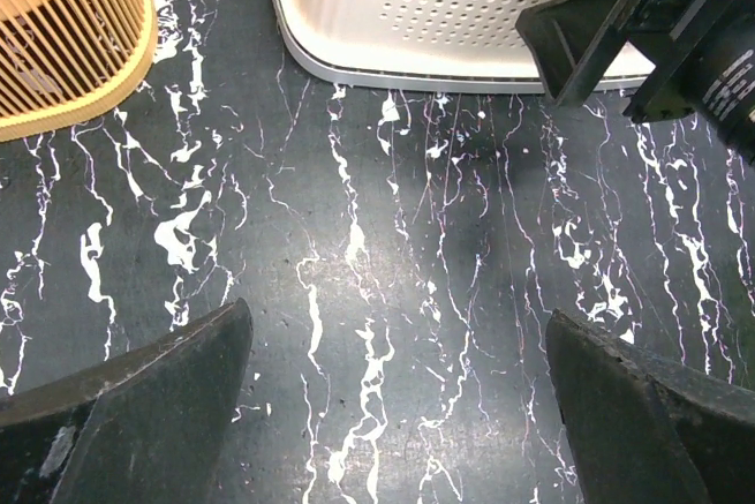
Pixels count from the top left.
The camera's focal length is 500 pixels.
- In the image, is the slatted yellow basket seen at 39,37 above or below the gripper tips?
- The slatted yellow basket seen at 39,37 appears above the gripper tips in the image.
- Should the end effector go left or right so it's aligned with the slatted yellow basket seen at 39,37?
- Left!
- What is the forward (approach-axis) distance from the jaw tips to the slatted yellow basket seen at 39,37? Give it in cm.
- 17.3 centimetres in the pointing direction.
